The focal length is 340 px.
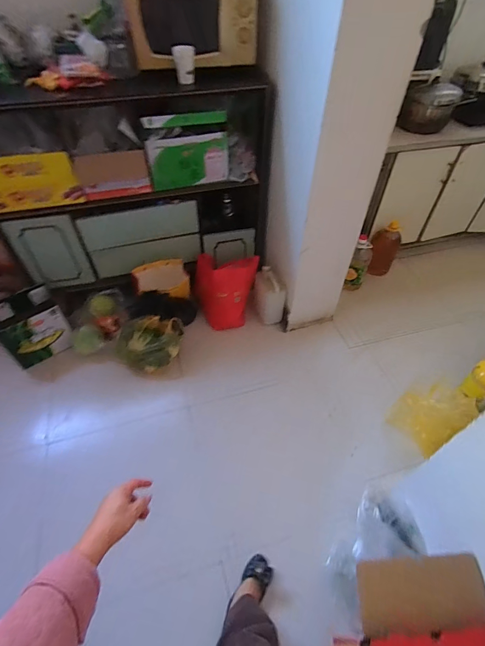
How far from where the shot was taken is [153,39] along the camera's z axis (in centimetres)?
115.4

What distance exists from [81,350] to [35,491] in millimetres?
584

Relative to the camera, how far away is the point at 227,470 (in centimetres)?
134.5

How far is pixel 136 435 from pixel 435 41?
2125 mm

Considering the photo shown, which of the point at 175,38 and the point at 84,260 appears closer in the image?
the point at 175,38

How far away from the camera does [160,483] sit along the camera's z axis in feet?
4.25

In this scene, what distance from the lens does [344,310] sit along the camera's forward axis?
1.85m

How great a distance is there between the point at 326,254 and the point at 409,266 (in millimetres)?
911

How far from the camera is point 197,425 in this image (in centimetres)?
140.2

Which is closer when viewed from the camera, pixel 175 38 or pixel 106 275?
pixel 175 38

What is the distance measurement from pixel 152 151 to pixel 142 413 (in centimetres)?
105.5

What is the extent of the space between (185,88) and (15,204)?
750 millimetres

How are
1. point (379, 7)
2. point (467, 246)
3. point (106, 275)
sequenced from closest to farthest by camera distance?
point (379, 7)
point (106, 275)
point (467, 246)

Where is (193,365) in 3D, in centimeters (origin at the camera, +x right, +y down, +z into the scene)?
(-22.5, 19.7, 155.2)

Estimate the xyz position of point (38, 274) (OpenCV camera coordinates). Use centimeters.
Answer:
(-90.3, -21.5, 148.2)

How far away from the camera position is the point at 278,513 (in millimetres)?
1263

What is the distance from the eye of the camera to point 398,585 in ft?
2.40

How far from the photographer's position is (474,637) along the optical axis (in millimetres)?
728

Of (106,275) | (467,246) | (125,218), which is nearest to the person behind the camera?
(125,218)

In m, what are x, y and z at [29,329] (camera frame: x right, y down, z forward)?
(-0.898, 0.029, 1.413)

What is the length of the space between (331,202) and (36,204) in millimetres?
1103

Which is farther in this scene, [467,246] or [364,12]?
[467,246]

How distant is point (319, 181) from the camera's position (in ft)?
3.89
